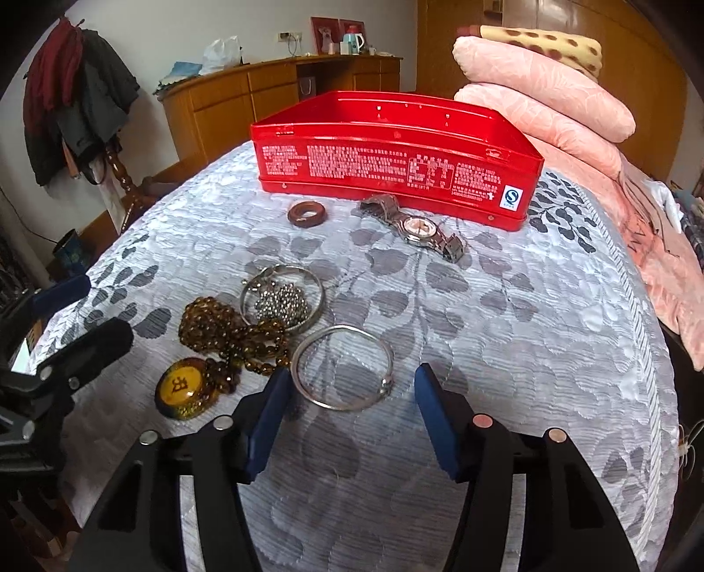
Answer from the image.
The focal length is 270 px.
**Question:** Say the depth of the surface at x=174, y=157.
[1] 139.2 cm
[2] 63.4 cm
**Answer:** 1

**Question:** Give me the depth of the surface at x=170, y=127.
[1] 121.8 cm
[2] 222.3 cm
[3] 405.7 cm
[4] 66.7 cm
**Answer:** 1

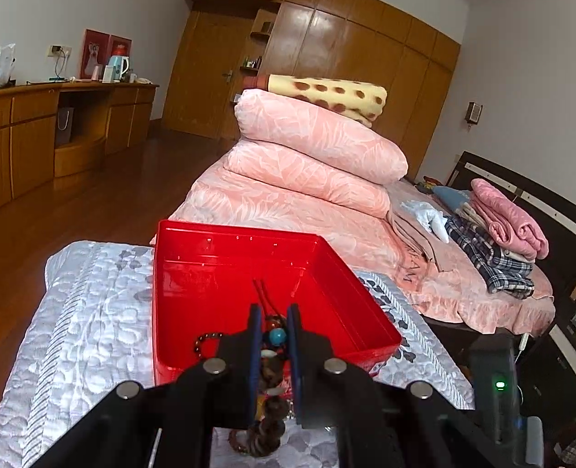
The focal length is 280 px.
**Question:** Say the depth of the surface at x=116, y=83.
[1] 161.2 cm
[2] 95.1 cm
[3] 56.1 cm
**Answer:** 1

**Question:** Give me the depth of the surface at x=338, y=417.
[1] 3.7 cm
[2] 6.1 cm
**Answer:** 2

